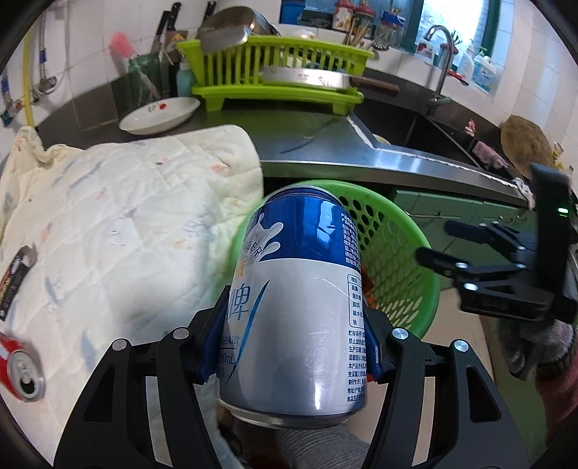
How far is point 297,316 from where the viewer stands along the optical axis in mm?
74

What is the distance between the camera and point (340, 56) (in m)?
0.348

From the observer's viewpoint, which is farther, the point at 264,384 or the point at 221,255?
the point at 221,255

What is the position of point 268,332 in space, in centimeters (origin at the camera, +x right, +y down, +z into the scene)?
(-0.8, 3.5, 7.2)

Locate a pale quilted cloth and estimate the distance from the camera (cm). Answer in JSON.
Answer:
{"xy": [119, 224], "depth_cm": 19.4}

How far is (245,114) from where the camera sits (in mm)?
416

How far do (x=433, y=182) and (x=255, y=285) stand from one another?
1.407 ft

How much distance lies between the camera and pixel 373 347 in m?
0.073

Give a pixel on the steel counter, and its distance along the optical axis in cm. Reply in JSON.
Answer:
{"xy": [324, 155], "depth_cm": 33.8}

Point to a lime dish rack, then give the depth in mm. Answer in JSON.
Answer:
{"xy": [241, 92], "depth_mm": 389}

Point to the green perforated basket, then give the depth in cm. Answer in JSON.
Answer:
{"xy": [397, 259], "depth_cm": 32.9}

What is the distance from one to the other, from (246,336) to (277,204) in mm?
63

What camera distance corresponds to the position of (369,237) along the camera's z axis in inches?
14.69

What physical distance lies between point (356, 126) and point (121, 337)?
53.5 centimetres

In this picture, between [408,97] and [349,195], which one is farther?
[408,97]

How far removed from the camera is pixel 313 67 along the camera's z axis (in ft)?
1.230

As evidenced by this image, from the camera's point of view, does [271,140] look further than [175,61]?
No

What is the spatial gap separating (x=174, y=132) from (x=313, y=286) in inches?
16.31

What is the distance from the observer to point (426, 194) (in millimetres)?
398

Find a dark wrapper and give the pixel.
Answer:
(14,277)

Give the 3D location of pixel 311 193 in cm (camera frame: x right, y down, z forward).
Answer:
(1.0, -2.0, 11.2)

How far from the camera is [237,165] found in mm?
285

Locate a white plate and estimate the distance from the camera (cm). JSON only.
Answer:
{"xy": [158, 115], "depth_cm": 39.5}
